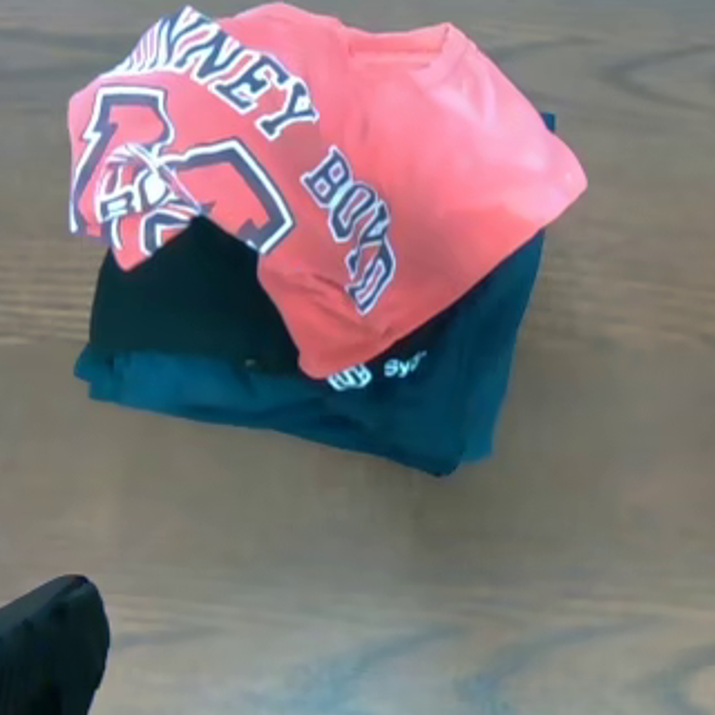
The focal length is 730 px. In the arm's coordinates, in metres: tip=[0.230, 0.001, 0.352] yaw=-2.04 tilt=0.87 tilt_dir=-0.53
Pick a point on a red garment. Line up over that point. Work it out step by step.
Red garment: pixel (351, 141)
Where the gripper would land: (400, 654)
Error right in the picture ≈ -0.039 m
Error up in the picture ≈ 0.261 m
Picture right, in the arm's axes = (cos(yaw), sin(yaw)) = (cos(-2.04), sin(-2.04)) = (-0.452, -0.892)
Picture up, in the arm's axes = (-sin(yaw), cos(yaw)) = (0.892, -0.452)
Move = error right × picture right + error up × picture up = -0.039 × (-0.452, -0.892) + 0.261 × (0.892, -0.452) = (0.250, -0.083) m
Target = tip + move = (0.230, 0.001) + (0.250, -0.083) = (0.480, -0.082) m
Distance to move = √(0.250² + (-0.083)²) = 0.263 m
Lined up before moving (within 0.02 m)? 0.263 ≥ 0.02, so no
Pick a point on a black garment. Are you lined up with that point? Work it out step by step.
Black garment: pixel (188, 307)
Where the gripper would land: (400, 654)
Error right in the picture ≈ -0.128 m
Error up in the picture ≈ 0.180 m
Picture right, in the arm's axes = (cos(yaw), sin(yaw)) = (cos(-2.04), sin(-2.04)) = (-0.452, -0.892)
Picture up, in the arm's axes = (-sin(yaw), cos(yaw)) = (0.892, -0.452)
Move = error right × picture right + error up × picture up = -0.128 × (-0.452, -0.892) + 0.180 × (0.892, -0.452) = (0.218, 0.033) m
Target = tip + move = (0.230, 0.001) + (0.218, 0.033) = (0.448, 0.034) m
Distance to move = √(0.218² + 0.033²) = 0.220 m
Lined up (within 0.02 m)? 0.220 ≥ 0.02, so no
